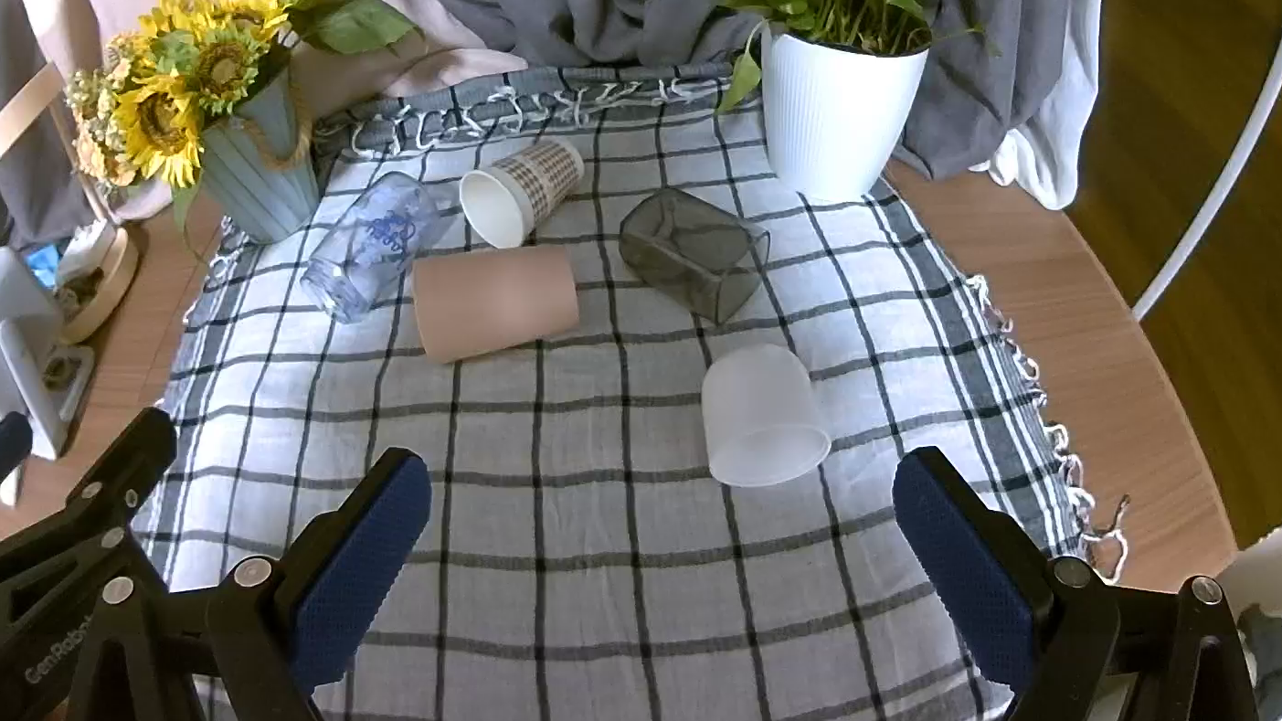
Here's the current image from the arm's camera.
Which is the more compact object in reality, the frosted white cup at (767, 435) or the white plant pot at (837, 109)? The frosted white cup
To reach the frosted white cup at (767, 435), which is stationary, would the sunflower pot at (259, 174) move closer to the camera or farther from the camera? Closer
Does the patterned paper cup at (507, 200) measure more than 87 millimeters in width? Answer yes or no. No
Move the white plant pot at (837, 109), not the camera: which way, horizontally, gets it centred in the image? Left
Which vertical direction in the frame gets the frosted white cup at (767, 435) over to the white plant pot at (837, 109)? Up
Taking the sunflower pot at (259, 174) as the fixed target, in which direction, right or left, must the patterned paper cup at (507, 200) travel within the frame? Left
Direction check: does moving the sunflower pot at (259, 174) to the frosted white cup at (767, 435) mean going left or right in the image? Right
